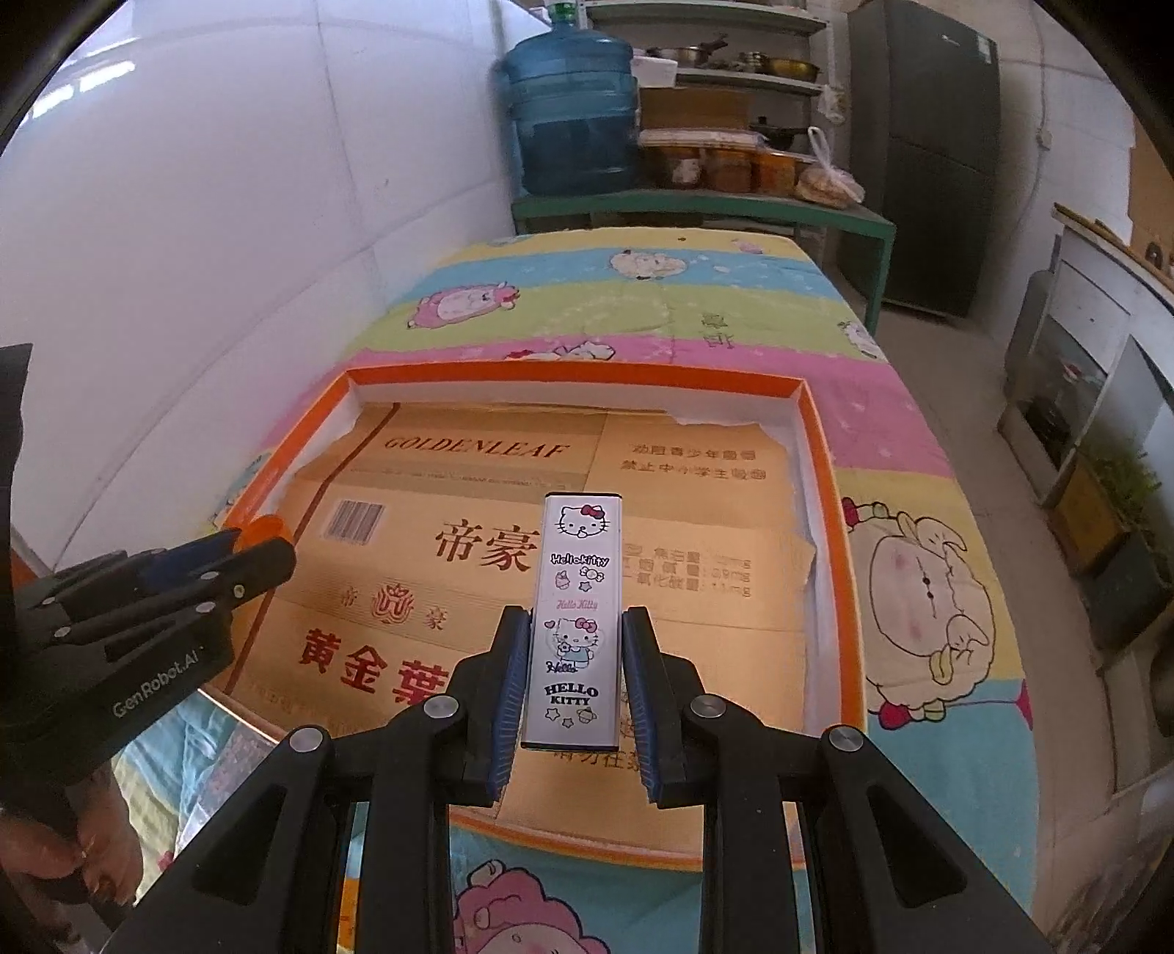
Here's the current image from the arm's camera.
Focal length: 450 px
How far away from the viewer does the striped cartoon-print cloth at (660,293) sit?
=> 388 millimeters
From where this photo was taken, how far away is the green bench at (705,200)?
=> 717 millimeters
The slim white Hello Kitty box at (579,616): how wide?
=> 24 millimeters
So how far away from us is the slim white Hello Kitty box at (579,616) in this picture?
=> 120 millimeters
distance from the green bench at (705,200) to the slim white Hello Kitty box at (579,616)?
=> 895 millimeters
